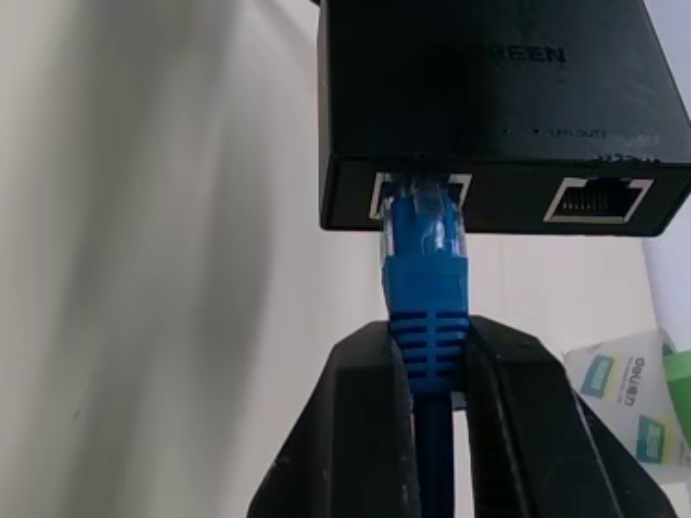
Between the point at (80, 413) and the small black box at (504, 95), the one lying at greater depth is the point at (80, 413).
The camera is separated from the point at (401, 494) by 63 millimetres.
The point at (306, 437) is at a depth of 73 millimetres.
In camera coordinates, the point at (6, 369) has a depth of 145 millimetres.
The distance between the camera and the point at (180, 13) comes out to 236 millimetres.
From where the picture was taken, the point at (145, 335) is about 179 millimetres away.
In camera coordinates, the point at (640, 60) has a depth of 133 millimetres.
